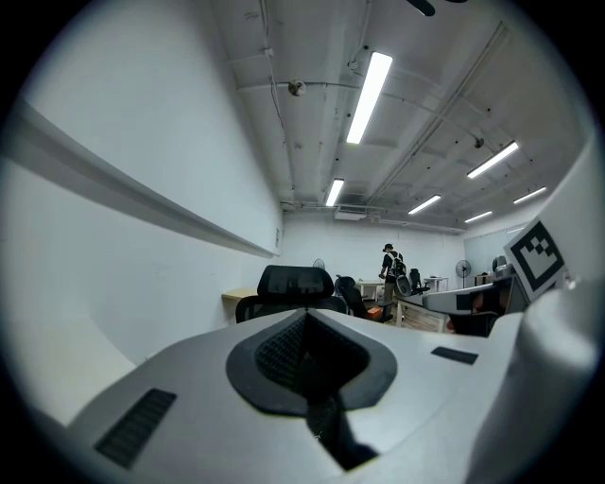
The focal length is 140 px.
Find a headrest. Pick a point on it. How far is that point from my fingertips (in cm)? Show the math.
Where the fingertips would meet: at (312, 305), depth: about 11.0 cm
Headrest: at (297, 281), depth: about 65.6 cm
Forward = object depth - fingertip depth = 65.6 - 11.0 = 54.6 cm
Right of the fingertips: about -3.4 cm
Down from the fingertips: about 14.1 cm
Total distance = sqrt(forward^2 + right^2 + down^2) = sqrt(54.6^2 + (-3.4)^2 + 14.1^2) = 56.5 cm
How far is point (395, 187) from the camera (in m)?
3.571
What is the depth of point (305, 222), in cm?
462.6
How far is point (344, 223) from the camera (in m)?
4.626
